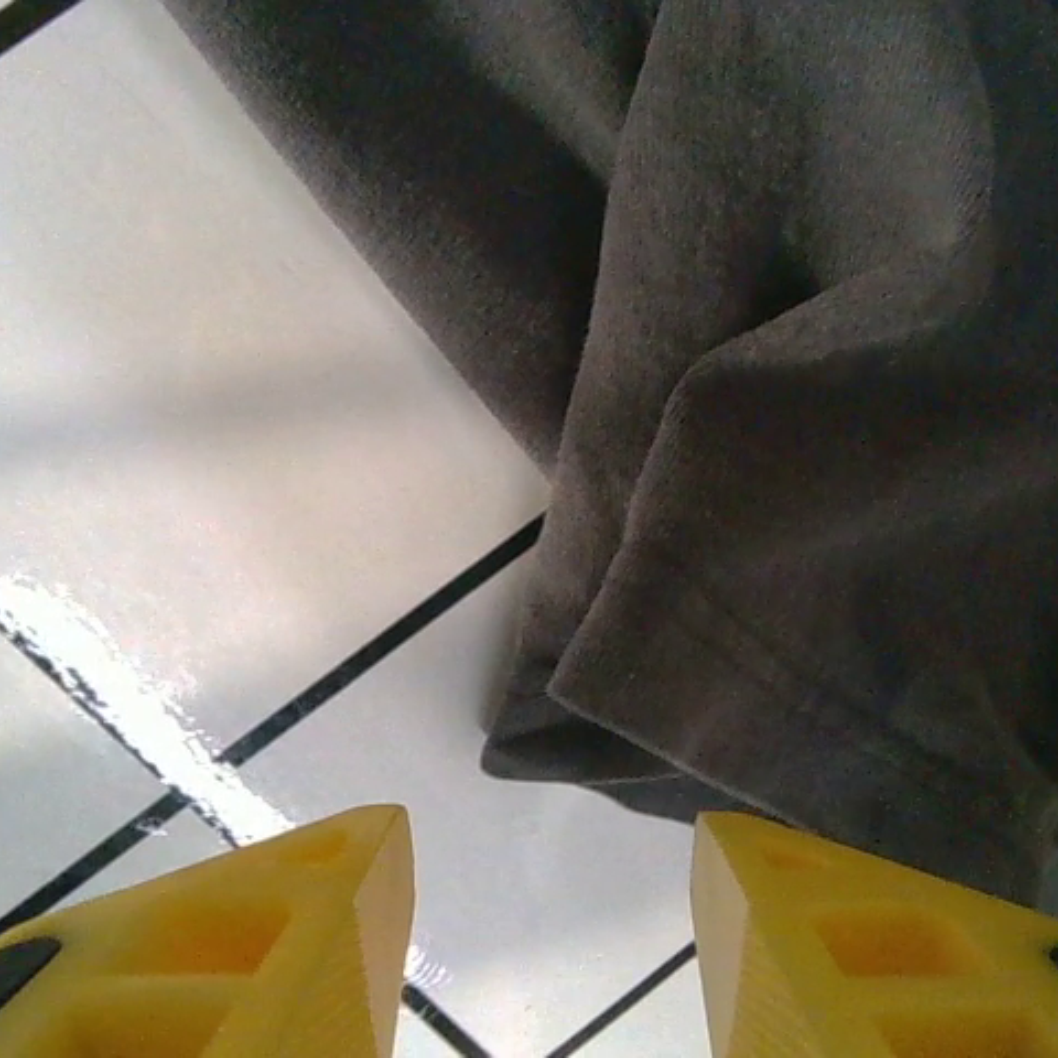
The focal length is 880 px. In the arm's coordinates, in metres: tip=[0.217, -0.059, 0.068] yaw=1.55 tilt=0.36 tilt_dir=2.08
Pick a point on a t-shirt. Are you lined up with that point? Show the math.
T-shirt: pixel (876, 441)
Spot straight below the gripper: (439, 636)
Error right in the picture ≈ 0.063 m
Error up in the picture ≈ 0.036 m
Picture right, in the arm's axes = (cos(yaw), sin(yaw)) = (cos(1.55), sin(1.55)) = (0.021, 1.000)
Picture up, in the arm's axes = (-sin(yaw), cos(yaw)) = (-1.000, 0.021)
Move = error right × picture right + error up × picture up = 0.063 × (0.021, 1.000) + 0.036 × (-1.000, 0.021) = (-0.035, 0.064) m
Target = tip + move = (0.217, -0.059) + (-0.035, 0.064) = (0.182, 0.005) m
Length of the move = √((-0.035)² + 0.064²) = 0.073 m
Lined up (within 0.02 m)? 0.073 ≥ 0.02, so no
